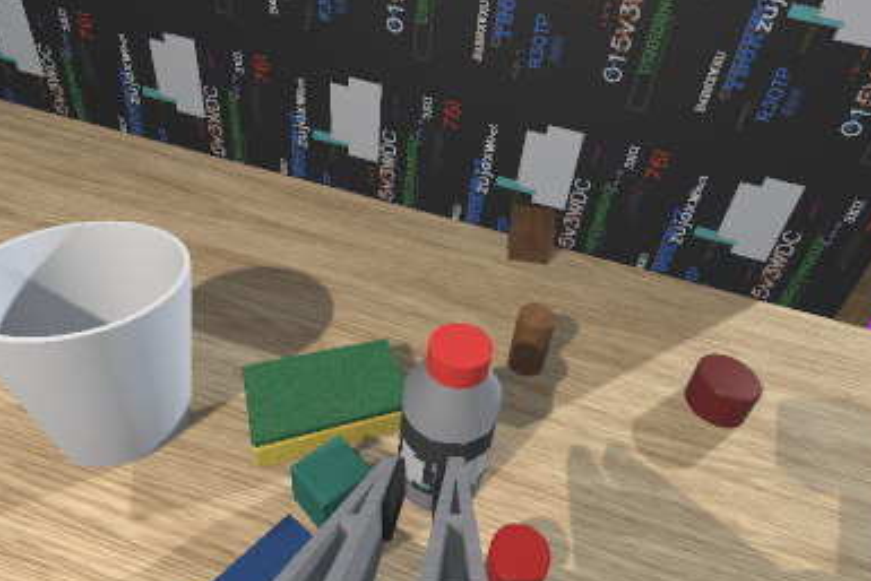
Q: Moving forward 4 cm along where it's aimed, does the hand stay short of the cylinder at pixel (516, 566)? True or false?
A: True
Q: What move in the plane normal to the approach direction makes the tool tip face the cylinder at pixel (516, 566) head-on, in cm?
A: Right: 2.7 cm, down: 9.5 cm
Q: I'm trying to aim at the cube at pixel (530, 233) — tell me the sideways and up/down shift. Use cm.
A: Right: 4.3 cm, up: 2.5 cm
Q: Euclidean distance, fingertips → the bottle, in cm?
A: About 10.2 cm
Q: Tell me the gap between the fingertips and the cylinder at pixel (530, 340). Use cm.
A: About 21.6 cm
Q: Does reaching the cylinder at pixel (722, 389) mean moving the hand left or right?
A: Right
